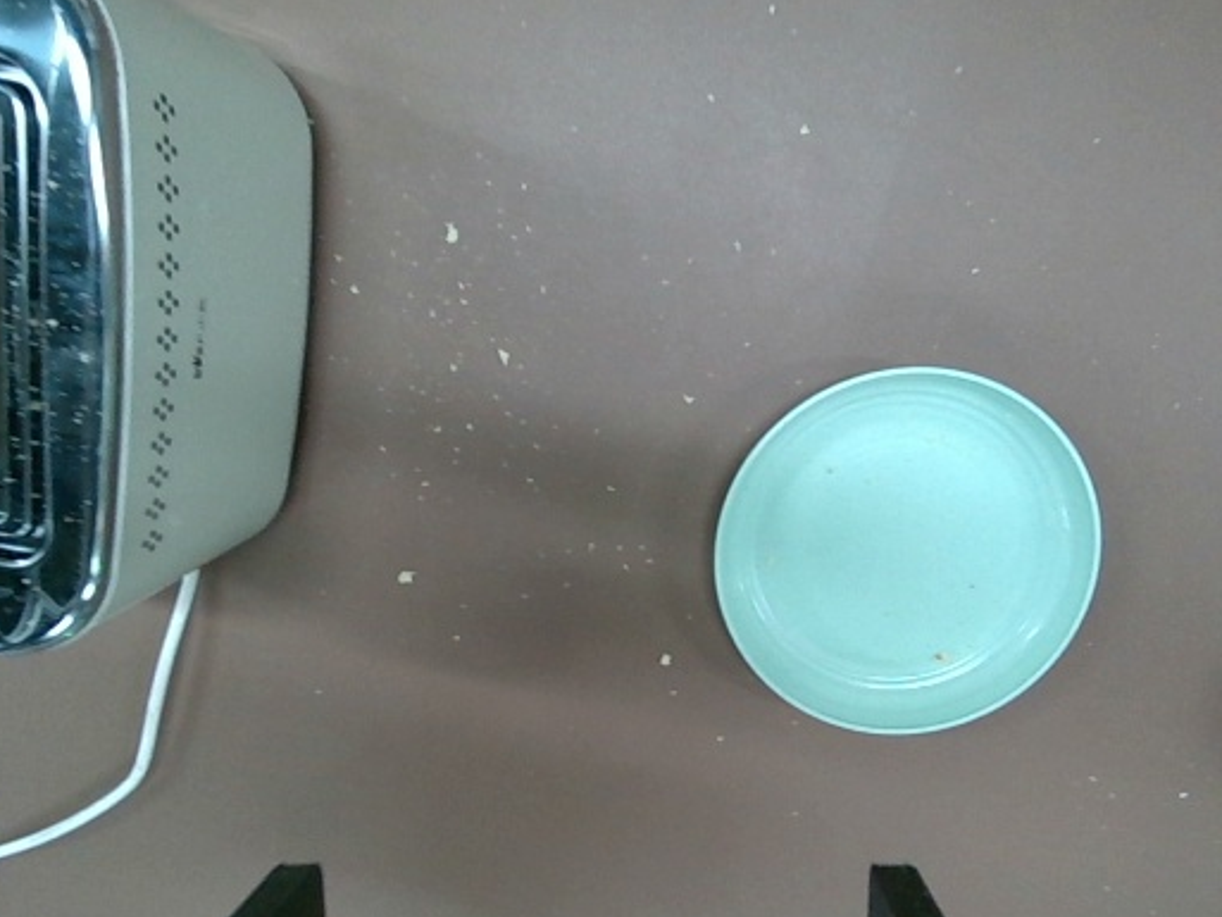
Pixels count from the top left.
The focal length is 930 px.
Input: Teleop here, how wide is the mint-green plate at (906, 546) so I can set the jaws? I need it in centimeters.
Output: 19.8cm
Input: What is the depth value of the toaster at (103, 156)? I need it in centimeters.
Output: 29.0cm
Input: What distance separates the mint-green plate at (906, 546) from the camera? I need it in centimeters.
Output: 49.5cm
